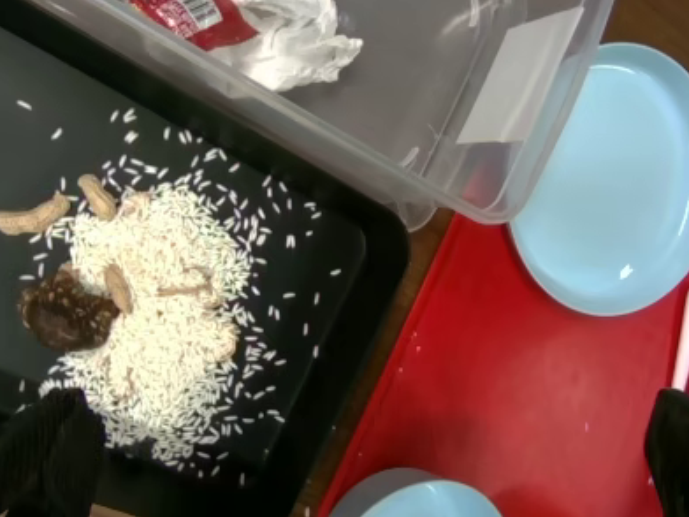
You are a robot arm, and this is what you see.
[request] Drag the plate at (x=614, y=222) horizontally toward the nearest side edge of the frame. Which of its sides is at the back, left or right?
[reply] left
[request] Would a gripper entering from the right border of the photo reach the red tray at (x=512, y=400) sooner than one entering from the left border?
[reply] yes
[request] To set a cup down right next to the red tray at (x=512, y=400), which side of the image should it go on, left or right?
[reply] right
